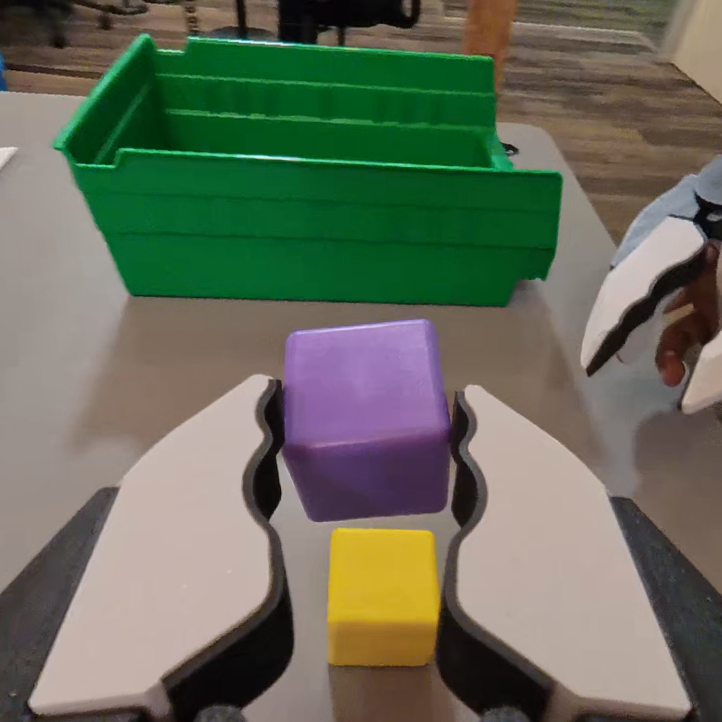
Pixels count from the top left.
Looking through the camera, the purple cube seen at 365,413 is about 5.3in away.
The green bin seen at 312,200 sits 13.2in from the camera.
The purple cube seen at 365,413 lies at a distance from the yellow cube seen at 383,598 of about 3.7in.
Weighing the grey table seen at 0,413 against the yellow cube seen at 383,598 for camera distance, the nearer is the yellow cube.
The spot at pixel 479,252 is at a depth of 14.4in.
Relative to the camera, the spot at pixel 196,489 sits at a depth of 3.6in.
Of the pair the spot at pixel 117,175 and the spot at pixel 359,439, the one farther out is the spot at pixel 117,175.
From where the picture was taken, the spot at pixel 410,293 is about 15.4in away.
